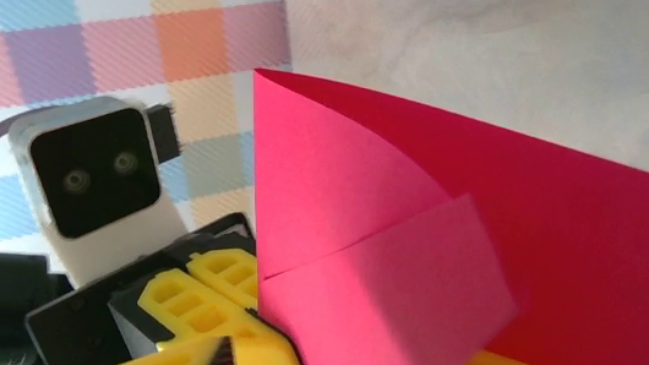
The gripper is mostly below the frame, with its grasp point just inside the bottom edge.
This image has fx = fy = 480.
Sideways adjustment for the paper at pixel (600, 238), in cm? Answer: For the fingers to line up with the paper at pixel (600, 238), the hand should shift 4.3 centimeters right.
